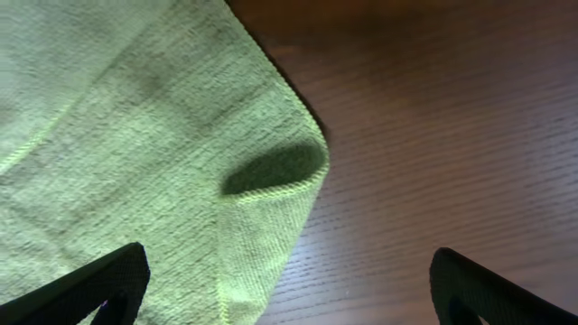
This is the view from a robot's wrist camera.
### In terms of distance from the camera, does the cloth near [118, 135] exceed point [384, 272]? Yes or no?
No

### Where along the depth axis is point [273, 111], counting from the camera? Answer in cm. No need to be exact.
15 cm from the camera.

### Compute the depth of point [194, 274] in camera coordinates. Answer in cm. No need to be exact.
Somewhere near 17 cm.

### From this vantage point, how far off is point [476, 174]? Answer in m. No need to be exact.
Point [476, 174] sits about 0.16 m away.

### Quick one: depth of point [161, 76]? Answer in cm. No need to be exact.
I'd say 14 cm.

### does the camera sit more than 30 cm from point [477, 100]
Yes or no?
No

